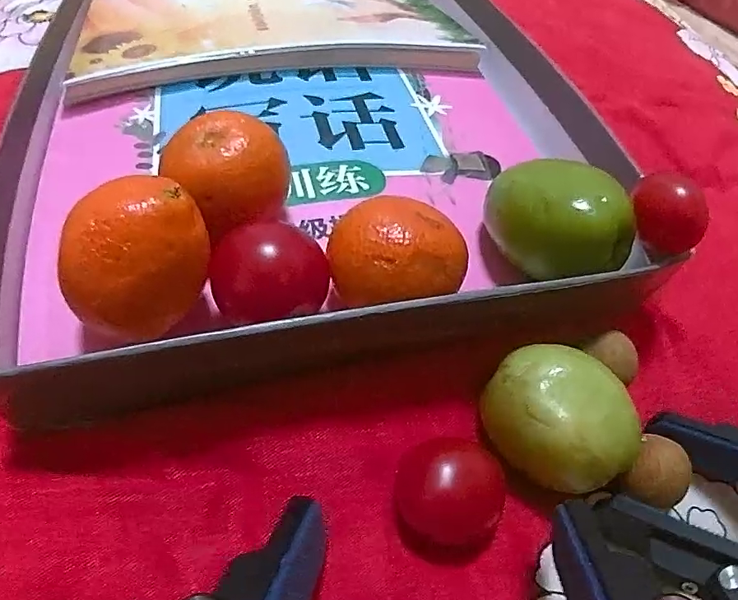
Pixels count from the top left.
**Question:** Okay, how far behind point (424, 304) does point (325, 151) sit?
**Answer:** 69 mm

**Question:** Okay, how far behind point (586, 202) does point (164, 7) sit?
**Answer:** 88 mm

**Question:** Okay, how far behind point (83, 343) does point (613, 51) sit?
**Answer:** 169 mm

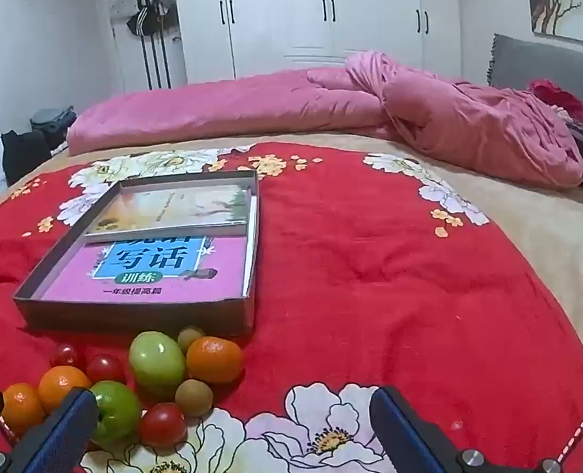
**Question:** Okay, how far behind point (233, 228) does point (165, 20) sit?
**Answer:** 2259 mm

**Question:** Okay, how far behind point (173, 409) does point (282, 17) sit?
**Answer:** 2094 mm

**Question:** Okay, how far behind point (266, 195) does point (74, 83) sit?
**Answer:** 1789 mm

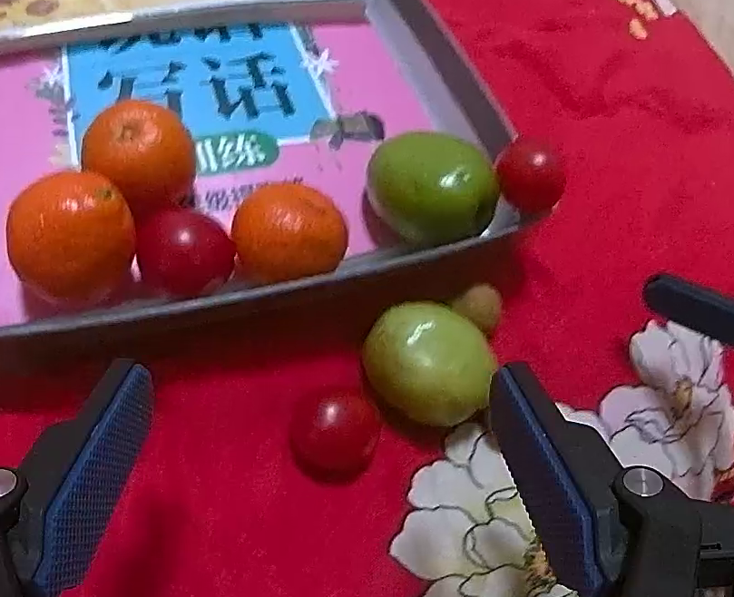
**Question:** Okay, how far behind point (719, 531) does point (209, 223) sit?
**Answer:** 95 mm

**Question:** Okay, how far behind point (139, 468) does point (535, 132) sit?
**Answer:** 117 mm

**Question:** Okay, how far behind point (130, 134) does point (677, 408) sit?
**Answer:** 65 mm

